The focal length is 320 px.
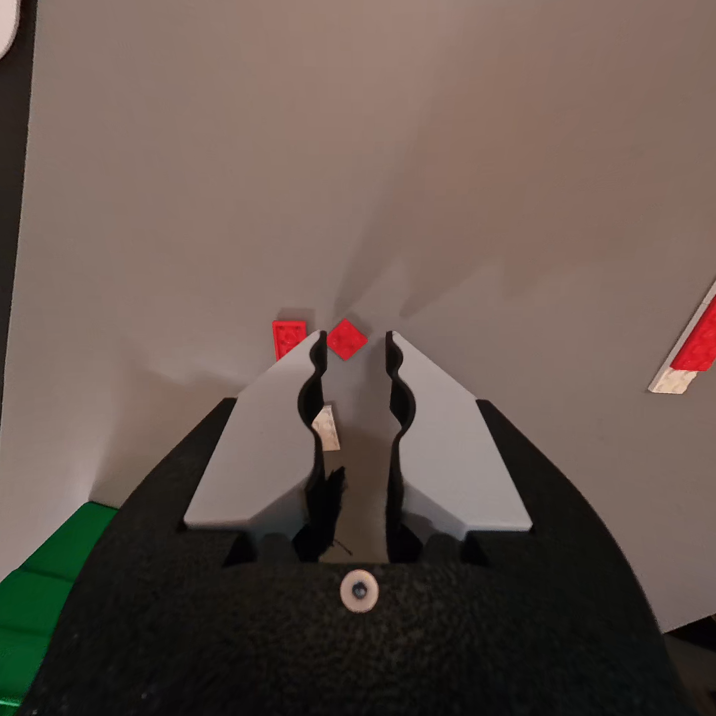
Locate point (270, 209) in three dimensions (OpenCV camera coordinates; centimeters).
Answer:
(-3.7, -6.2, 13.6)

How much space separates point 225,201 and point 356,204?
0.178 ft

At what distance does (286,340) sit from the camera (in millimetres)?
160

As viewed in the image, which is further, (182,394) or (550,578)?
(182,394)

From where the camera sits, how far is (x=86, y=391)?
183 mm

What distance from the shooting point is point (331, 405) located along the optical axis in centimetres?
18.4

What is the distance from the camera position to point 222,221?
139 millimetres

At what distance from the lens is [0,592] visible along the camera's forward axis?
0.169 m

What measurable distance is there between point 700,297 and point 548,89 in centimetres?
11.7

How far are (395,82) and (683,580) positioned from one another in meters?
0.405

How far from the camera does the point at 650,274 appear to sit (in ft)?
0.478

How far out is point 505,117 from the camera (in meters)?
0.120

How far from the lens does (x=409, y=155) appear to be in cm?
12.6

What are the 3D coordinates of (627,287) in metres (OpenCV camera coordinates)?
(0.122, -0.032, 0.149)

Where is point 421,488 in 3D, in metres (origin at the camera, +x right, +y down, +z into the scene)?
(0.013, 0.028, 0.069)

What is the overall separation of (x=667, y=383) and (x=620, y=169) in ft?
0.371

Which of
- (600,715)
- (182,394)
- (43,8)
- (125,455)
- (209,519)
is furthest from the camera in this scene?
(125,455)

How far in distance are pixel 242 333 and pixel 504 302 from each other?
12.9 cm

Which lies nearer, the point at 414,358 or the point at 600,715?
the point at 600,715

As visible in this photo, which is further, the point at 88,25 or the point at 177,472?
the point at 88,25

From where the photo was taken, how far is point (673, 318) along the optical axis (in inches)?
6.12

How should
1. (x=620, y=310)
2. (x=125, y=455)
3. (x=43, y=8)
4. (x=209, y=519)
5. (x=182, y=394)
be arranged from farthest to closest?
(x=125, y=455)
(x=182, y=394)
(x=620, y=310)
(x=43, y=8)
(x=209, y=519)

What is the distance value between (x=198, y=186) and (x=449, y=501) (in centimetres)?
14.6
